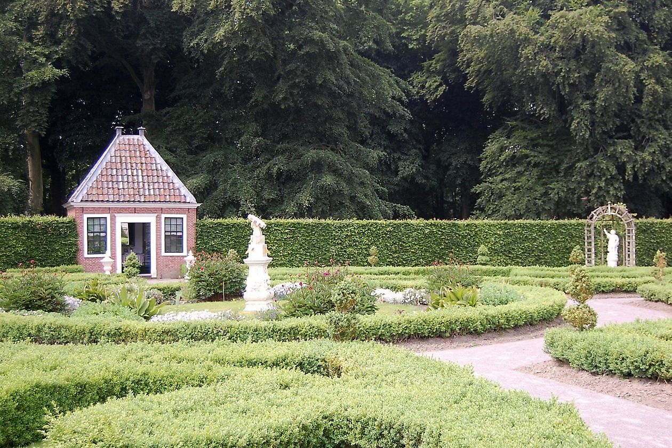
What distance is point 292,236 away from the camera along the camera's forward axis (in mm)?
22484

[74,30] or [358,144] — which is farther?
[358,144]

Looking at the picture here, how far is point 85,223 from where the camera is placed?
69.2ft

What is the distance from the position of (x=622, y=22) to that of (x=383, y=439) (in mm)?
29562

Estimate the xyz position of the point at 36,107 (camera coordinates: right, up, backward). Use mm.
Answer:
(-13673, 5321, -24969)

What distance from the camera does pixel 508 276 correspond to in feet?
64.5

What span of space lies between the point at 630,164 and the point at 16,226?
26744 millimetres

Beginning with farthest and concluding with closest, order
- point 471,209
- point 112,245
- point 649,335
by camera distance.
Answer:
1. point 471,209
2. point 112,245
3. point 649,335

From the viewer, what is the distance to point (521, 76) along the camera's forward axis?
28141mm

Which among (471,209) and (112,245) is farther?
(471,209)

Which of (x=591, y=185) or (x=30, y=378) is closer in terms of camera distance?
(x=30, y=378)

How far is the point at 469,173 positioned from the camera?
34.2 m

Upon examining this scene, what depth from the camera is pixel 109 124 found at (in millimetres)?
31094

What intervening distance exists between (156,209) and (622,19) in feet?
79.9

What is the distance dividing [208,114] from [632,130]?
71.3ft

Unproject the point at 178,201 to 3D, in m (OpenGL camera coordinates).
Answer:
(-6.43, 0.90, -22.33)

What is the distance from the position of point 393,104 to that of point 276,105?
255 inches

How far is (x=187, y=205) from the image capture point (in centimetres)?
2236

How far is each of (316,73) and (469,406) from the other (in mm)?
23580

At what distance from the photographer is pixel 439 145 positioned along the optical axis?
36.9 m

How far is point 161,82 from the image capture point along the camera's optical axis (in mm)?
33219

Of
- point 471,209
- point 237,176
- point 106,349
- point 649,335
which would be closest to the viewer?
point 106,349

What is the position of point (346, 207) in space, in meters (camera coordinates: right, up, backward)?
(0.53, 0.82, -26.67)
